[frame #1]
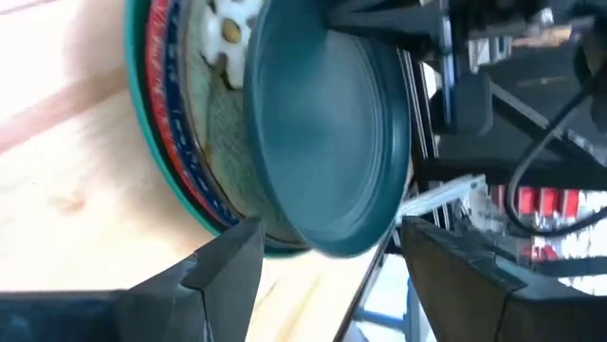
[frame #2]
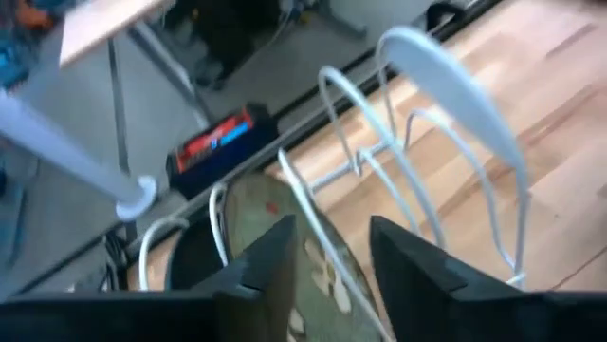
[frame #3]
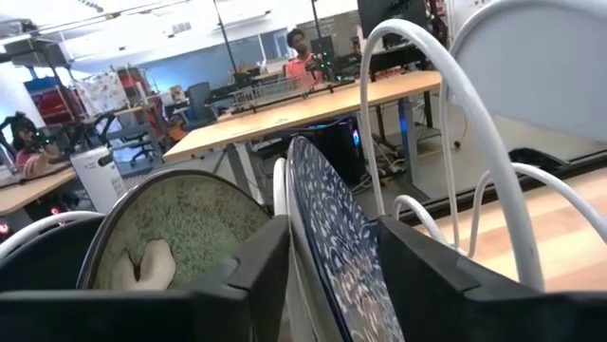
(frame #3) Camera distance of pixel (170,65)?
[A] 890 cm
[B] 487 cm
B

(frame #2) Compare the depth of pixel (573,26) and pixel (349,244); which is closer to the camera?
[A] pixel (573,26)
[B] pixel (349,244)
B

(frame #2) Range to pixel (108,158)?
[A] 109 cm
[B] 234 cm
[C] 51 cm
B

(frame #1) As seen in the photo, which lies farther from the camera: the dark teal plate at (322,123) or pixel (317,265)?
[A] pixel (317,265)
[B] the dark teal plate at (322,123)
A

